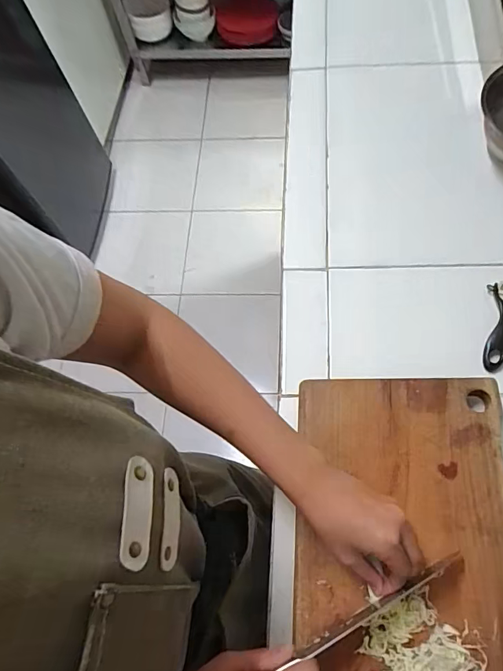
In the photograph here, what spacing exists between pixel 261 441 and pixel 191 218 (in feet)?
5.687

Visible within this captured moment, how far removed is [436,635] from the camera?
342 mm

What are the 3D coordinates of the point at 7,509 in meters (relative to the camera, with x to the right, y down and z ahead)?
(-0.107, 0.079, 0.196)

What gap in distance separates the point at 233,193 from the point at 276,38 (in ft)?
2.402

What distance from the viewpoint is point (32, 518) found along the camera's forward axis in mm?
201

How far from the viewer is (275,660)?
31.2cm

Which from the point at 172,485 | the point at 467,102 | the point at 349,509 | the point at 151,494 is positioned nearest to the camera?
the point at 151,494

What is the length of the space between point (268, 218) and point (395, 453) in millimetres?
1601

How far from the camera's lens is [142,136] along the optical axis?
2.330m

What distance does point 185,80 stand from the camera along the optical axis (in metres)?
2.358

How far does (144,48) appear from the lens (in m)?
2.346

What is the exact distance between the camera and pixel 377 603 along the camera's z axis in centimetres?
36.1

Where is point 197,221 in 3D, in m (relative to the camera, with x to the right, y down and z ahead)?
(-0.215, -0.461, 1.986)

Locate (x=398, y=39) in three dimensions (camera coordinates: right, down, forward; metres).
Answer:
(0.394, -0.753, 1.223)

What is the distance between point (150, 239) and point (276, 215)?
0.600 meters

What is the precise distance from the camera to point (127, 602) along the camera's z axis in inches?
11.26

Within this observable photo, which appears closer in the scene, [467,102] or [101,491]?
[101,491]

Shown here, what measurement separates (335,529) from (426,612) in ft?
0.416

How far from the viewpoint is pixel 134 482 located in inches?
9.86

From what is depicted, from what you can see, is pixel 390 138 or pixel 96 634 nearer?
pixel 96 634

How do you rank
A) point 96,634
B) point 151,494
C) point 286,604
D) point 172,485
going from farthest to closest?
point 286,604, point 172,485, point 151,494, point 96,634

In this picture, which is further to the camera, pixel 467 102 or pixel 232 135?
pixel 232 135

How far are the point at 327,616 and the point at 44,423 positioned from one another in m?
0.317
